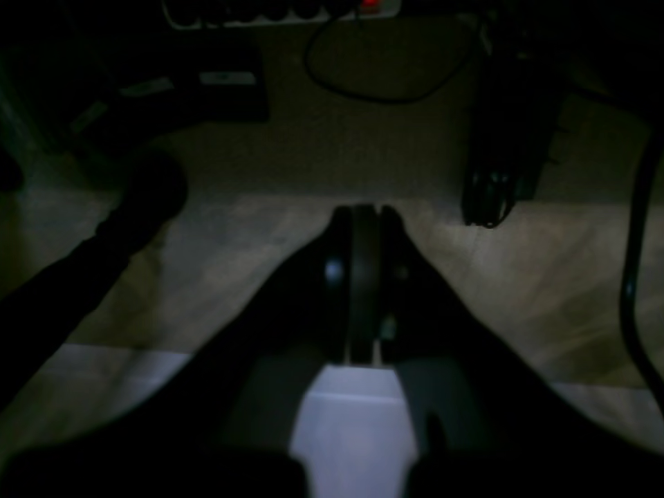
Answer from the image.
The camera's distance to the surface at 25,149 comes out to 79.5 centimeters.
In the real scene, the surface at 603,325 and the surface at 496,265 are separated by 32.3 centimeters, point to point.
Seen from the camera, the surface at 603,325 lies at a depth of 82.9 centimeters.
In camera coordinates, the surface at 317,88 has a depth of 62.6 centimeters.
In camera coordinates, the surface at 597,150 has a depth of 60.4 centimeters.
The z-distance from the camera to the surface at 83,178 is 81.2 centimeters.
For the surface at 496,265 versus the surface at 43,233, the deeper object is the surface at 43,233.
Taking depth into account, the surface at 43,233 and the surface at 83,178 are 23.3 centimeters apart.
